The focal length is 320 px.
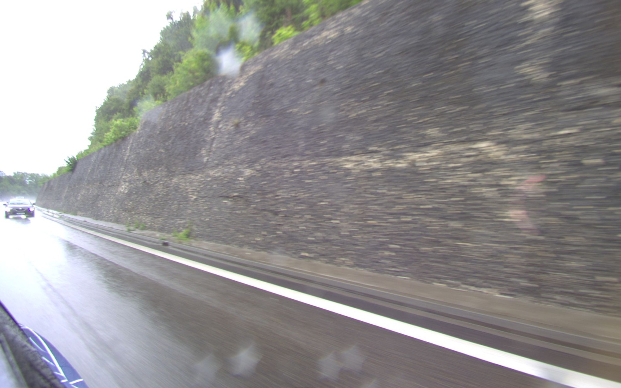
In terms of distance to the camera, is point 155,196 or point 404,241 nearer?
point 404,241

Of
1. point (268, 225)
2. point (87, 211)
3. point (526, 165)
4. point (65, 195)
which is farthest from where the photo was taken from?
point (65, 195)

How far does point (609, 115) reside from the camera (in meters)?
4.02

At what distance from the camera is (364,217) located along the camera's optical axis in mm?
6101

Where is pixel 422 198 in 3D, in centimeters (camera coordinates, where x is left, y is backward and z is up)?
(-196, -544, -8)

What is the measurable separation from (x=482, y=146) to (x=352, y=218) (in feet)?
8.29

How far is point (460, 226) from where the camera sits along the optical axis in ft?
16.2

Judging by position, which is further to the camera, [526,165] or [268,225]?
[268,225]

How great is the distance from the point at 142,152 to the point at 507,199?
16793mm

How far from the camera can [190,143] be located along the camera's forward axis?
41.9 feet

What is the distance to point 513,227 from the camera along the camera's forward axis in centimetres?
438

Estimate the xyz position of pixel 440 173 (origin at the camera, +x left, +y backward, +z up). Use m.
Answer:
(-2.22, -5.30, 0.31)

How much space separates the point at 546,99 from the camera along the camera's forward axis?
457 centimetres

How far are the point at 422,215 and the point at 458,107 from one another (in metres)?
1.85

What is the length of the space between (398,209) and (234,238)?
4778 millimetres

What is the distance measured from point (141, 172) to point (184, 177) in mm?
5076

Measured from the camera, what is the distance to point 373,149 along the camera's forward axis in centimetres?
645

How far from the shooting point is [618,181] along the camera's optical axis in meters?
3.87

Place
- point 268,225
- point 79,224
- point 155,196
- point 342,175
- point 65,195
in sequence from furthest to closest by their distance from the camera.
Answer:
point 65,195
point 79,224
point 155,196
point 268,225
point 342,175

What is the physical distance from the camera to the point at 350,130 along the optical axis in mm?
6878

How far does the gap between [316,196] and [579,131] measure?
450 centimetres

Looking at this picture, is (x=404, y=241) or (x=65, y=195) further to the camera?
(x=65, y=195)

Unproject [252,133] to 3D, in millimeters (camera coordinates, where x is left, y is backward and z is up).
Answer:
(1587, -9661, 1720)
